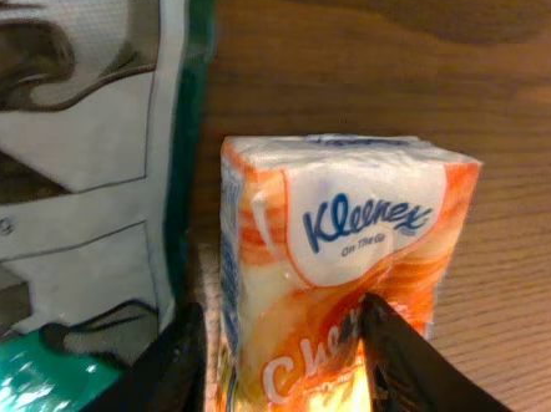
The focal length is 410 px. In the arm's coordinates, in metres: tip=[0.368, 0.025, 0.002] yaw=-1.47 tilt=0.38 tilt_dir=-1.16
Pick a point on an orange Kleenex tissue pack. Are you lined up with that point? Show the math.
Orange Kleenex tissue pack: at (340, 250)
Going straight down, the gripper lands at: (273, 334)
Gap right in the picture ≈ 0.008 m
Gap up in the picture ≈ 0.027 m
Picture right, in the arm's axes = (cos(yaw), sin(yaw)) = (cos(-1.47), sin(-1.47)) = (0.101, -0.995)
Picture up, in the arm's axes = (-sin(yaw), cos(yaw)) = (0.995, 0.101)
Move = gap right * picture right + gap up * picture up = 0.008 * (0.101, -0.995) + 0.027 * (0.995, 0.101) = (0.028, -0.005) m
Target = tip + move = (0.368, 0.025) + (0.028, -0.005) = (0.396, 0.020) m
Length of the move = sqrt(0.028^2 + (-0.005)^2) = 0.028 m
Lined up (within 0.02 m)? 0.028 >= 0.02, so no
